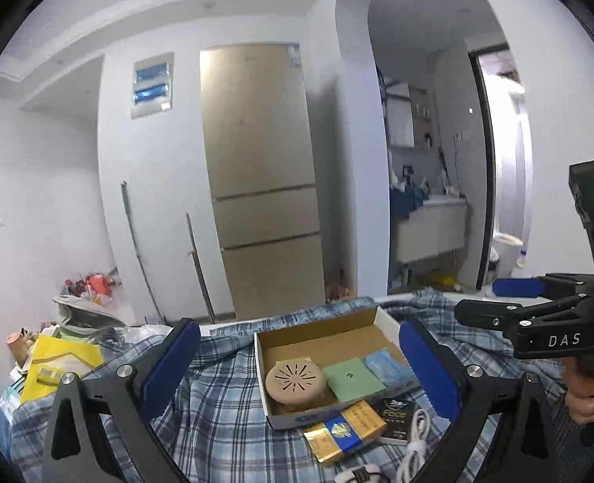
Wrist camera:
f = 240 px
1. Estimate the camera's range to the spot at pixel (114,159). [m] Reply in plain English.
The spot at pixel (114,159) has a depth from the camera of 1.28 meters.
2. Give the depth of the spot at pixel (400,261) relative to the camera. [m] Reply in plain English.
The depth of the spot at pixel (400,261) is 1.55 meters.
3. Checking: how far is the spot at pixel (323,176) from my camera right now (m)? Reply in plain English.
The range from the camera to the spot at pixel (323,176) is 1.64 meters.
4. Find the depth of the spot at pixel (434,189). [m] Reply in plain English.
The range from the camera to the spot at pixel (434,189) is 1.89 meters.
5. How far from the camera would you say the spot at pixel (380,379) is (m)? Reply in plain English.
The distance from the camera to the spot at pixel (380,379) is 0.29 meters.
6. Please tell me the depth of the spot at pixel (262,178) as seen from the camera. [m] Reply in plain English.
From the lens, the spot at pixel (262,178) is about 1.11 meters away.
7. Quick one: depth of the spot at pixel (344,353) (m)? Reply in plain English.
Measured from the camera, the spot at pixel (344,353) is 0.37 meters away.
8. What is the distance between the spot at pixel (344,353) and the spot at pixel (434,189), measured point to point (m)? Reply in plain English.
The distance of the spot at pixel (344,353) from the spot at pixel (434,189) is about 2.03 meters.
